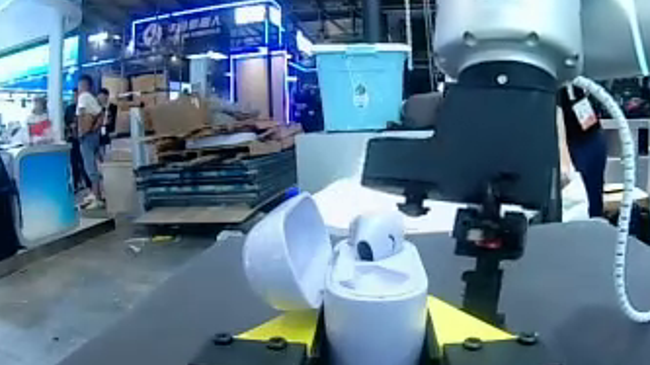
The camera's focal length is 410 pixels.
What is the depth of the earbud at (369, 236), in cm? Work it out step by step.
Physical size ≈ 1.3 cm
Edge pixels: (350, 236), (403, 236)
Size in the image = 403 - 350 = 53 px
Distance from the camera = focal length × physical size / size in the image = 410 × 1.3 / 53 = 10.1 cm
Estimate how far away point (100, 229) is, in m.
2.807
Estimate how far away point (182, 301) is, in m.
0.411
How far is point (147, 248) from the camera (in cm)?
258.4
